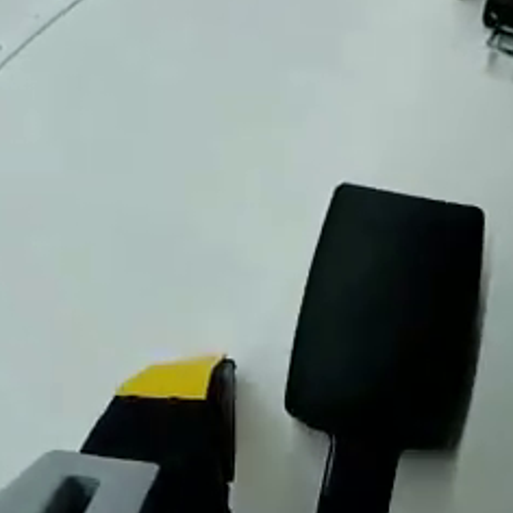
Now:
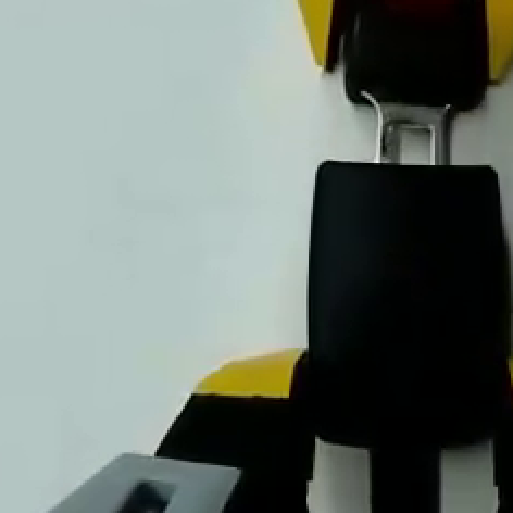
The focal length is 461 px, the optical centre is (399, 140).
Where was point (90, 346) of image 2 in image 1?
[117, 268]
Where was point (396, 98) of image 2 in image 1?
moved
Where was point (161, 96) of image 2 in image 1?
[254, 100]
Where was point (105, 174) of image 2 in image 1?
[185, 143]
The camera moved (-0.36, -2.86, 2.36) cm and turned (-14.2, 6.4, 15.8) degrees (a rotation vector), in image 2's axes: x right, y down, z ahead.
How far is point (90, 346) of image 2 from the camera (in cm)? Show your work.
Match in image 1: (117, 268)
Lens distortion: too large to triangulate
Depth by eye ≈ 12.0 cm
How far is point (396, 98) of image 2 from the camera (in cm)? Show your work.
Match in image 1: it moved, so can't triangulate
Depth by eye ≈ 16.0 cm
